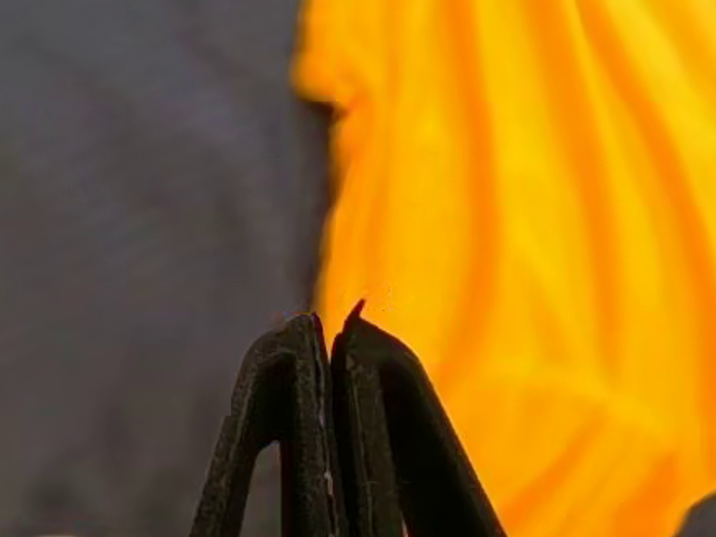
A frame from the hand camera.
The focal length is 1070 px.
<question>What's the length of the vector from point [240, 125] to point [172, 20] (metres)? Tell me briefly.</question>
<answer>I get 0.040 m.</answer>
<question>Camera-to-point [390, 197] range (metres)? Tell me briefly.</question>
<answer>Maybe 0.392 m.</answer>
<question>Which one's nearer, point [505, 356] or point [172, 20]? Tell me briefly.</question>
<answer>Point [172, 20] is closest.</answer>
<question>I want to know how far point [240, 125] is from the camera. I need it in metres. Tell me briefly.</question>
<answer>Its depth is about 0.357 m.</answer>
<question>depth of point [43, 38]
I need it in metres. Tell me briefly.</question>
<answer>Roughly 0.332 m from the viewpoint.</answer>
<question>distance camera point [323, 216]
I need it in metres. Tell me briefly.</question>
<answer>Close to 0.379 m.</answer>
